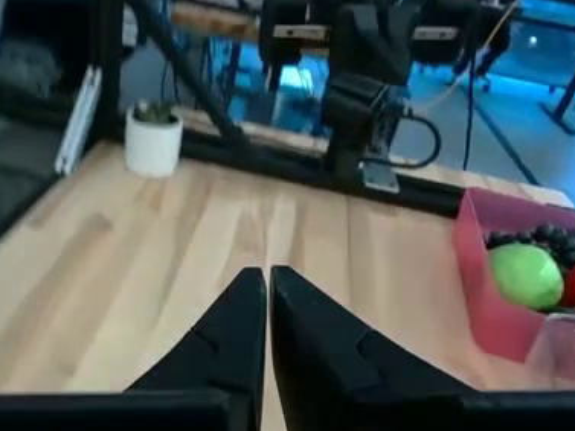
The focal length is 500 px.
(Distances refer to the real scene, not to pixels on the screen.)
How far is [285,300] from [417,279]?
0.536 meters

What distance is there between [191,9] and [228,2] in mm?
190

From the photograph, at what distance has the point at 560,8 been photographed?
173.42 inches

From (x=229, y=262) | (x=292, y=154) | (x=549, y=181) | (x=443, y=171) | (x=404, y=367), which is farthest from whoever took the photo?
(x=549, y=181)

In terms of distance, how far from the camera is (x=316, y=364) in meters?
0.072

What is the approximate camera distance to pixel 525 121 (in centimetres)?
436.7

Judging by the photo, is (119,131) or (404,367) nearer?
(404,367)

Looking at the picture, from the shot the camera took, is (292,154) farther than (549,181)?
No

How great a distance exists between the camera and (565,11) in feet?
14.464

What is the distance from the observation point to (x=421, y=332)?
521 mm

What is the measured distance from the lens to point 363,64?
417mm

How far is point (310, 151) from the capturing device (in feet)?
2.624

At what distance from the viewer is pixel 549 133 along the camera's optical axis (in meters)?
4.201

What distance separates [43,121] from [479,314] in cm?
63.6

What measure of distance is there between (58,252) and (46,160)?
0.206 meters

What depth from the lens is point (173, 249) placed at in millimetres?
542

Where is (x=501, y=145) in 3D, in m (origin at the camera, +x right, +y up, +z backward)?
(1.501, 0.501, -3.716)

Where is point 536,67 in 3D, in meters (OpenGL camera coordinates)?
(2.144, 1.291, -4.565)

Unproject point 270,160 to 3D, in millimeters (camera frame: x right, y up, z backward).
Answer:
(-27, 81, -734)

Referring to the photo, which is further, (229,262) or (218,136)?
(218,136)

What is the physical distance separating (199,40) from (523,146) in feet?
9.623

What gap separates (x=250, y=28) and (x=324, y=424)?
1.661m

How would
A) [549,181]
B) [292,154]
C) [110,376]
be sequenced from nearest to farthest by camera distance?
[110,376]
[292,154]
[549,181]
